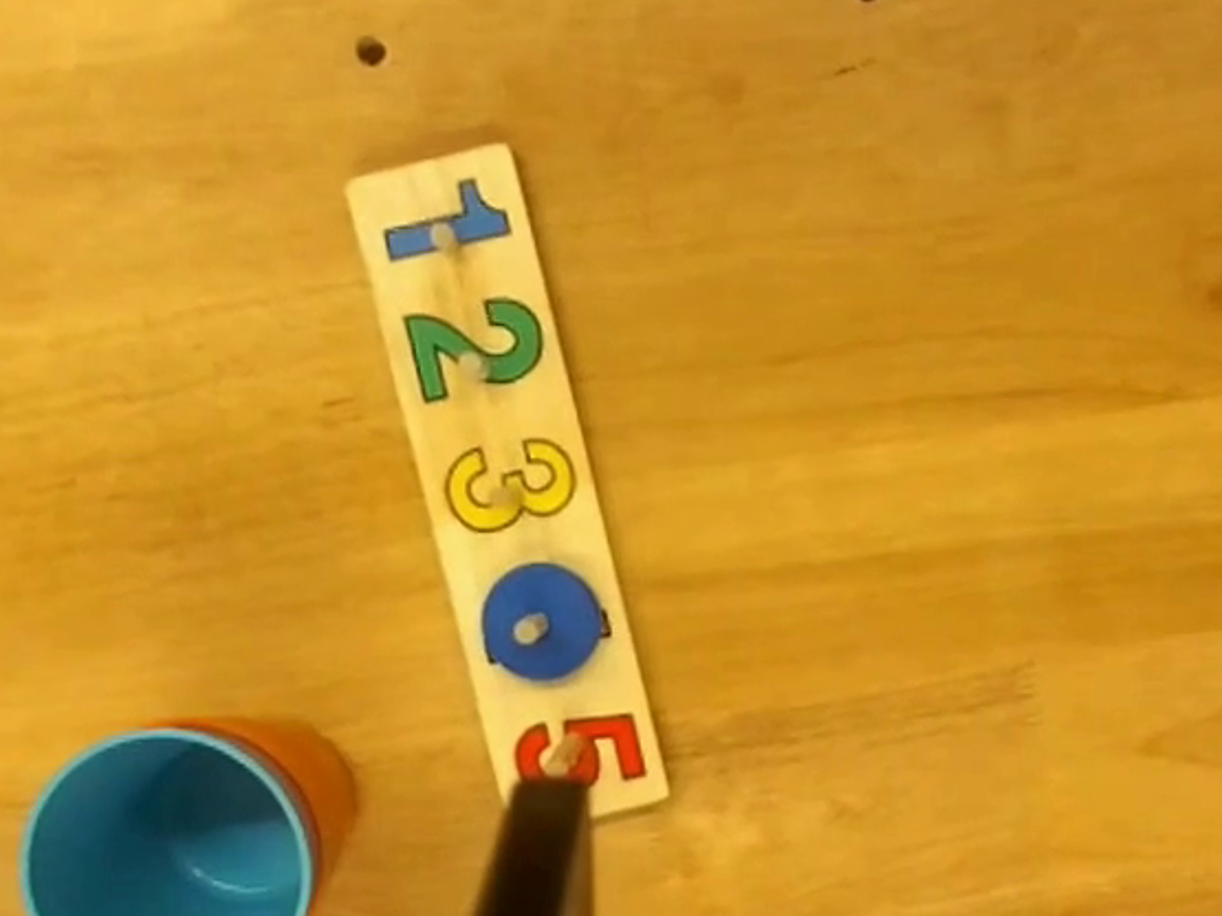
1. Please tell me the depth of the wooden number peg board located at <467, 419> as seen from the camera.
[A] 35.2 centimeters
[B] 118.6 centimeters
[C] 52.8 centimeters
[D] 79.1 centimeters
C
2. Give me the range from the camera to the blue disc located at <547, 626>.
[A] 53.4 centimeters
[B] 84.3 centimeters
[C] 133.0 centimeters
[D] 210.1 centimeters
A
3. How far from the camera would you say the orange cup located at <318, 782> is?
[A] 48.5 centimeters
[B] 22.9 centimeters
A
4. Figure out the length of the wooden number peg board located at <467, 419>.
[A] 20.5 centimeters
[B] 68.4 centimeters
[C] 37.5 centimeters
A
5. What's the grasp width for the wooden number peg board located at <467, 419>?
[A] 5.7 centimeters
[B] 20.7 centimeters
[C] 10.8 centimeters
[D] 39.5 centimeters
A
